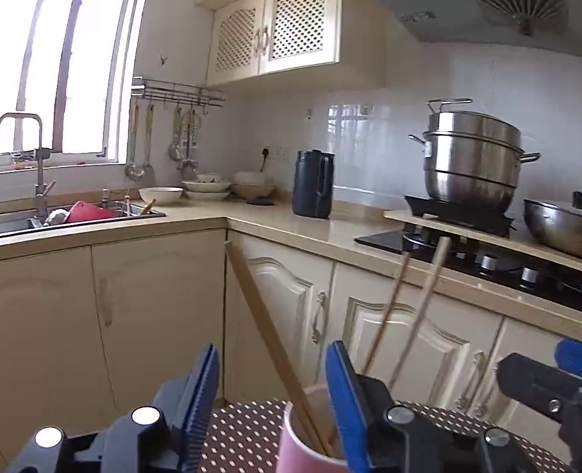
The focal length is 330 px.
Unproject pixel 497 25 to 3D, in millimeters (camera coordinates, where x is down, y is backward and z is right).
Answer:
(-722, -785, 695)

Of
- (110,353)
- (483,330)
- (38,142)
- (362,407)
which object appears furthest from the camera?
(38,142)

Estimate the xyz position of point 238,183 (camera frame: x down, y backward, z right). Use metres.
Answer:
(-0.250, -1.524, -0.241)

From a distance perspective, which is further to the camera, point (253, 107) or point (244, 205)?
point (253, 107)

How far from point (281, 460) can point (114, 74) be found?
61.89 inches

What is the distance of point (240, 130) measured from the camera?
1.683 meters

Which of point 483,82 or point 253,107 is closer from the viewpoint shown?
point 483,82

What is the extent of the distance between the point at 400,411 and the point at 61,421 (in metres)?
1.034

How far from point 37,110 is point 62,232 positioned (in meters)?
0.799

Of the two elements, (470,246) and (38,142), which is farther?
(38,142)

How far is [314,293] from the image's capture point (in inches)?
33.17

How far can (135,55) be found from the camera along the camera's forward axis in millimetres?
1198

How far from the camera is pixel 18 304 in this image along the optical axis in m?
0.584

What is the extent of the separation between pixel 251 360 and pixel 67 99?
130.6 centimetres

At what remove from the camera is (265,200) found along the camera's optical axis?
146.4 centimetres

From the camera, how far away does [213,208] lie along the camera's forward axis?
3.911 ft

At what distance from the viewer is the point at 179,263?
93.4 centimetres

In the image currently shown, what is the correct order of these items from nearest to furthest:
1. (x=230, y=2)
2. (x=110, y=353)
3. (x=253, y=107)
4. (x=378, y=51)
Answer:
(x=110, y=353), (x=378, y=51), (x=230, y=2), (x=253, y=107)

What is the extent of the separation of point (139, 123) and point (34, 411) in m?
1.188

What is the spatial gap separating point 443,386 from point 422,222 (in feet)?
1.275

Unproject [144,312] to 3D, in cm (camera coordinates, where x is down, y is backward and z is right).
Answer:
(21.1, -86.9, -41.8)

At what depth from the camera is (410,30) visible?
1011 millimetres

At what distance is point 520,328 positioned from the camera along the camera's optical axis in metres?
0.505
